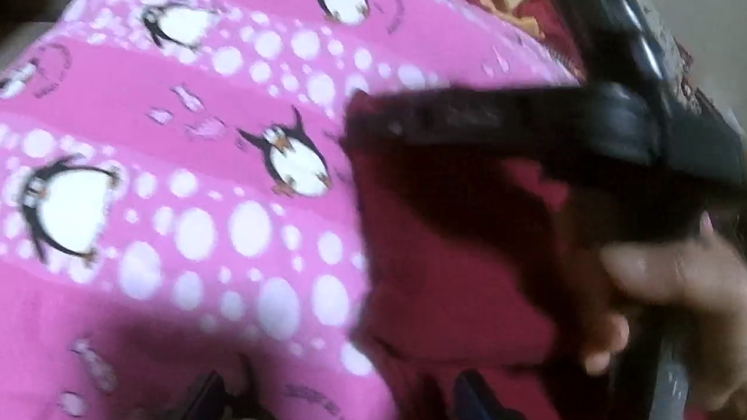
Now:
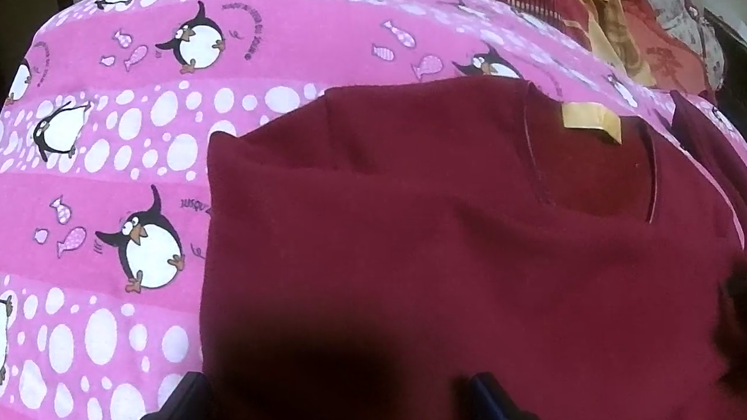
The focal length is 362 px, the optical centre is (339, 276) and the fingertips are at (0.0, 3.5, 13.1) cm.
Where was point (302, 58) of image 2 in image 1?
[432, 50]
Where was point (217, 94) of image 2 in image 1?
[357, 52]
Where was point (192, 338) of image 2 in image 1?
[347, 247]
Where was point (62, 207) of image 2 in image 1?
[188, 95]
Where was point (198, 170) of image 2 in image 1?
[335, 110]
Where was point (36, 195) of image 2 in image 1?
[150, 75]
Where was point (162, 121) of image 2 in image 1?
[303, 54]
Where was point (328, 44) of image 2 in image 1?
[452, 48]
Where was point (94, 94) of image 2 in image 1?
[223, 3]
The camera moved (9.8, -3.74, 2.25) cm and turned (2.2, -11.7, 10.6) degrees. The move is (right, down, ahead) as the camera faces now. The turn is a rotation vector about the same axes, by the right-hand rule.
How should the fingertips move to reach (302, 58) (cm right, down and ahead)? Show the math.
Same point in image 1: (432, 50)
Lens distortion: too large to triangulate
Depth ~ 18.0 cm
Right of the camera ~ -2.1 cm
Down from the camera ~ -12.6 cm
From the fingertips = (right, down, depth) - fingertips = (-2.1, -12.6, 18.0) - (0.0, 3.5, 13.1) = (-2.1, -16.1, 4.9) cm
Would closing now pinch that exact spot? no
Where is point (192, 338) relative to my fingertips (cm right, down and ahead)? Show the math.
Same point in image 1: (347, 247)
Lens distortion: small
Without the rotation = (347, 247) rotated by (-2.2, 11.7, -10.6) degrees = (417, 252)
Parallax in x = 417 - 192 = 225 px
Pixels from centre = 417 - 339 = 78 px
Depth = (focal length * move right - pixels from centre * move ahead) / parallax = (362 * 9.8 - 78 * 2.25) / 225 = (3547.6 - 175.5) / 225 = 3372.1 / 225 = 15.0 cm
Right of the camera ~ -6.6 cm
Down from the camera ~ 2.8 cm
From the fingertips = (right, down, depth) - fingertips = (-6.6, 2.8, 15.0) - (0.0, 3.5, 13.1) = (-6.6, -0.7, 1.9) cm
Would closing now pinch that exact spot? no
